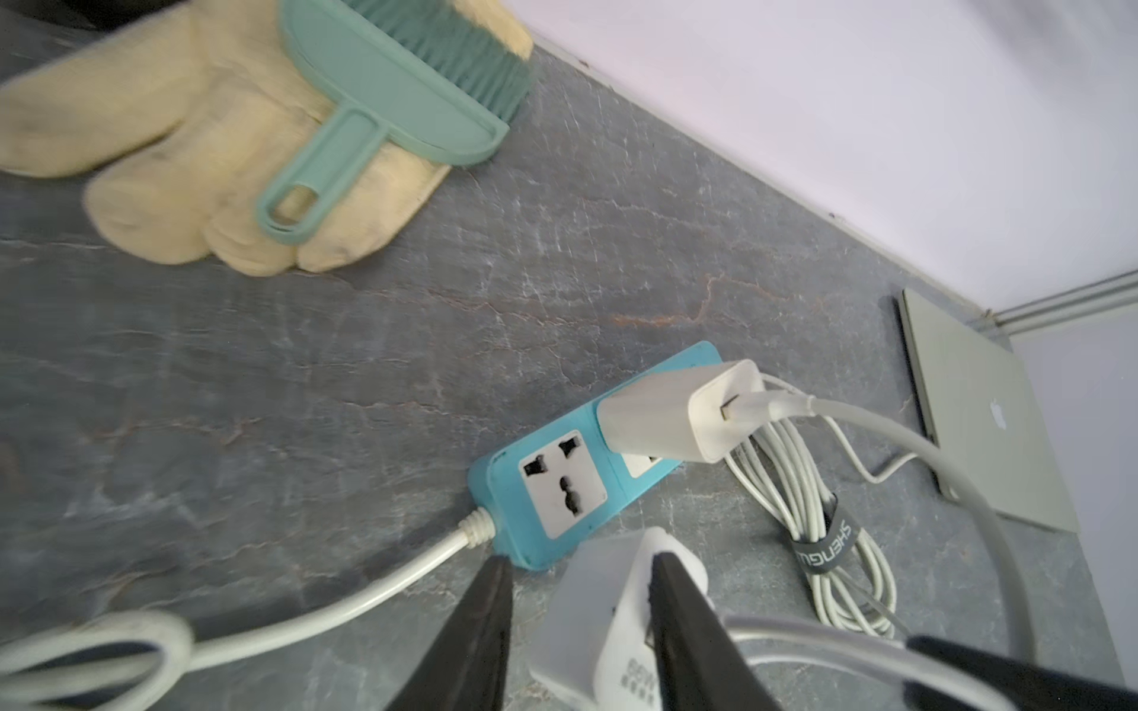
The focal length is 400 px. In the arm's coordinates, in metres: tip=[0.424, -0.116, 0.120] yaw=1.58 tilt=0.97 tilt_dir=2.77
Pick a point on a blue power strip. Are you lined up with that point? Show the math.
Blue power strip: pixel (505, 492)
Where the gripper would land if lowered vertically: (465, 556)
Error right in the image ≈ 0.006 m
Error up in the image ≈ 0.024 m
Image right, in the arm's axes = (cos(yaw), sin(yaw)) = (cos(1.58), sin(1.58)) = (-0.009, 1.000)
Image up, in the arm's axes = (-sin(yaw), cos(yaw)) = (-1.000, -0.009)
Move = error right × image right + error up × image up = 0.006 × (-0.009, 1.000) + 0.024 × (-1.000, -0.009) = (-0.024, 0.006) m
New position = tip + move = (0.424, -0.116) + (-0.024, 0.006) = (0.400, -0.110) m
Length of the move = √((-0.024)² + 0.006²) = 0.025 m
Lined up (within 0.02 m)? 0.025 ≥ 0.02, so no
